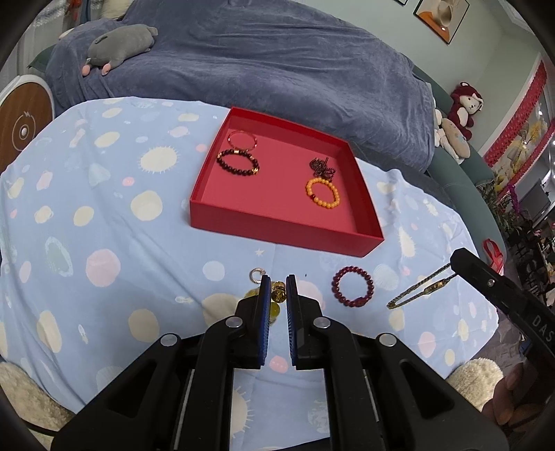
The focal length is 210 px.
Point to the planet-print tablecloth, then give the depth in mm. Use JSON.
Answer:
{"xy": [104, 225], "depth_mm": 194}

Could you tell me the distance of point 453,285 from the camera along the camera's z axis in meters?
0.331

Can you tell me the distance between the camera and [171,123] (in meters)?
0.340

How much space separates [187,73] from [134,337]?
0.914m

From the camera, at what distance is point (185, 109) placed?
1.259 feet

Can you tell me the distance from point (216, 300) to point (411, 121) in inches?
56.08

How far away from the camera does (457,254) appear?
0.114 meters

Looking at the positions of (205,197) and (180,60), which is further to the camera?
(180,60)

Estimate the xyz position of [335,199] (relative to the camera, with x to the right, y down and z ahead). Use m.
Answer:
(0.094, -0.043, 0.340)

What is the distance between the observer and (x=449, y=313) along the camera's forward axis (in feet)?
0.927

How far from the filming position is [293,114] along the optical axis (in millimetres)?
822

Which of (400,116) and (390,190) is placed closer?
(390,190)

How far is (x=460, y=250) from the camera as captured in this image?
114 mm

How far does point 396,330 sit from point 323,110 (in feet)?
2.894

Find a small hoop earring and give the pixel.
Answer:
(256,275)

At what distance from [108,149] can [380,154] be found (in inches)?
25.78

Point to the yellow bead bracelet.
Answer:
(277,295)

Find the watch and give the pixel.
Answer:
[421, 291]

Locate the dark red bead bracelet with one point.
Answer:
(352, 286)

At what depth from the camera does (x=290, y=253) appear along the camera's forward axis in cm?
25.9

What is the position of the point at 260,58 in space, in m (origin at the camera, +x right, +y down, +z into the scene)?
(-0.092, -0.894, 0.881)

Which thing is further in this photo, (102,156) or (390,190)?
(390,190)
